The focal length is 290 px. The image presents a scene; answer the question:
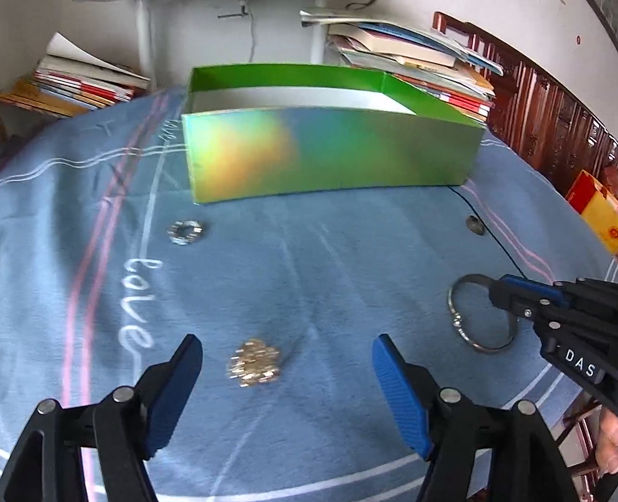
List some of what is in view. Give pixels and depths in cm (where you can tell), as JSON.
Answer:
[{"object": "sparkly silver ring", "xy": [186, 231]}, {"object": "gold brooch", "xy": [256, 364], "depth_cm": 13.0}, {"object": "green holographic box", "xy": [323, 153], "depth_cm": 20.7}, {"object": "dark band ring", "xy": [473, 224]}]

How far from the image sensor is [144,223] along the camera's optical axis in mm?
187

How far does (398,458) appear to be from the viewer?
102mm

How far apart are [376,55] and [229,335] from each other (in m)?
0.46

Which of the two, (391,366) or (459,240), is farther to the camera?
(459,240)

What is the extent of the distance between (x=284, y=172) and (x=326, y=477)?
0.20 metres

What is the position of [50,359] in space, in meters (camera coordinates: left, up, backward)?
(0.144, -0.060, -0.103)

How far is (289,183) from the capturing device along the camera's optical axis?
21.8cm

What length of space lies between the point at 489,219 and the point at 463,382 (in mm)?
186

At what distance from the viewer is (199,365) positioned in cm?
10.2

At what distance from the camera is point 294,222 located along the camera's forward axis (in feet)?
0.67

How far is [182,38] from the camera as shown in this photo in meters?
0.44

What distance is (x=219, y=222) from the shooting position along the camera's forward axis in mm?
196

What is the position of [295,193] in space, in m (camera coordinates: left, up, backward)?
(0.011, 0.046, -0.229)

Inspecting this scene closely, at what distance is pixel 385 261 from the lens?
0.19 metres

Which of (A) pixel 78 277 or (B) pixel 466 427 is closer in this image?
(B) pixel 466 427

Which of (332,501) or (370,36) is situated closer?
(332,501)

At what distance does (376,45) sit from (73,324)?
1.589ft
